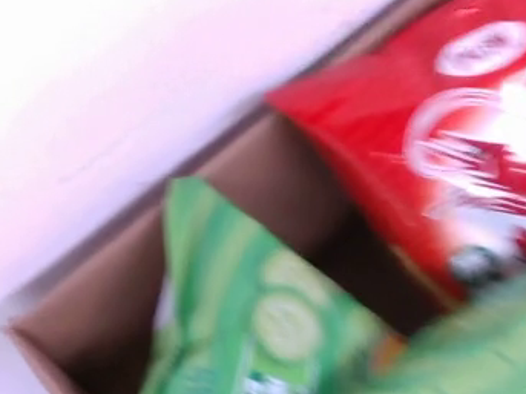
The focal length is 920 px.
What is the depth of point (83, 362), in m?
0.44
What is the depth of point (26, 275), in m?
0.42
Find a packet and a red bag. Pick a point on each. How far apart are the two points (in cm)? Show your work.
Packet: pixel (261, 344), depth ≈ 36.1 cm
Red bag: pixel (485, 137), depth ≈ 36.9 cm
Gap across the image ≈ 12.1 cm
Depth gap = 36.9 − 36.1 = 0.8 cm
Distance = √(gap across the image² + depth gap²) = √(12.1² + 0.8²) = 12.1 cm
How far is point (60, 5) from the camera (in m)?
0.31
